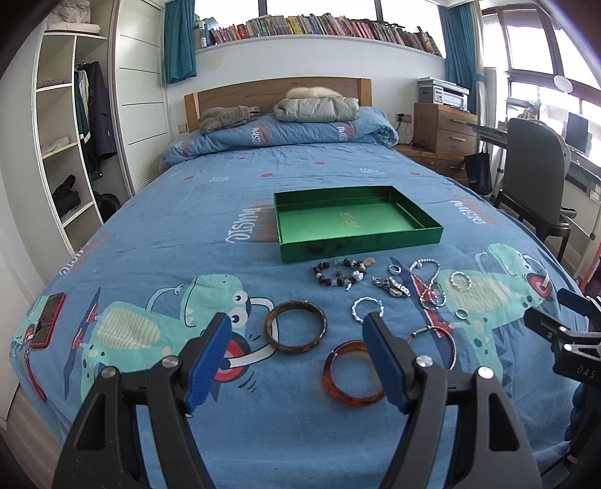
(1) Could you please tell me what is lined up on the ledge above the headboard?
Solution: A long row of books is lined up on the ledge above the headboard.
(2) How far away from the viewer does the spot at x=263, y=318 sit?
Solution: 28.4 centimetres
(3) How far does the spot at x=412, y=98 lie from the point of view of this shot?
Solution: 157.2 centimetres
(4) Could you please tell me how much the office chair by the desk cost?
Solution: I'm sorry, but the chair's price can't be told from this photo.
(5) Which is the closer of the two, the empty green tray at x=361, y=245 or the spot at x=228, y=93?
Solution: The empty green tray at x=361, y=245
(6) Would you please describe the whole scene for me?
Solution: This is a bright bedroom with a large bed in the middle, covered in blue bedding with cartoon dinosaurs. A green tray and an assortment of bangles and beaded bracelets lie on the bed, and black gripper fingers reach in from the bottom of the view. Around the bed are open shelves with hanging clothes, a desk with a chair, and a long row of books below the windows.
